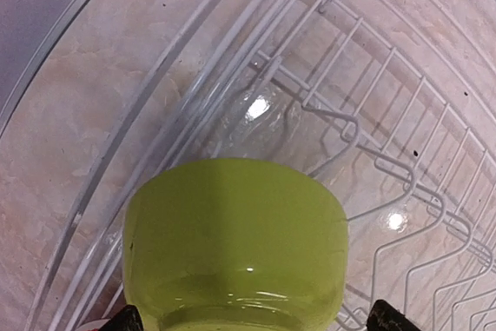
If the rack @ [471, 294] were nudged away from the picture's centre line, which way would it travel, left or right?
Right.
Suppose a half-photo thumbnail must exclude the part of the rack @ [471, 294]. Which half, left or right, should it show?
Left.
